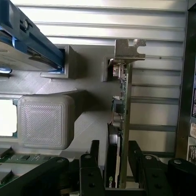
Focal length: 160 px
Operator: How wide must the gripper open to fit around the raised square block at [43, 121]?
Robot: 2.9 centimetres
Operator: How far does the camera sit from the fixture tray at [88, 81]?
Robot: 22.1 centimetres
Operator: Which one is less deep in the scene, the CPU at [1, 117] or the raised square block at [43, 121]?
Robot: the raised square block
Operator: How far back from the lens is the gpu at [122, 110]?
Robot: 15.0 centimetres
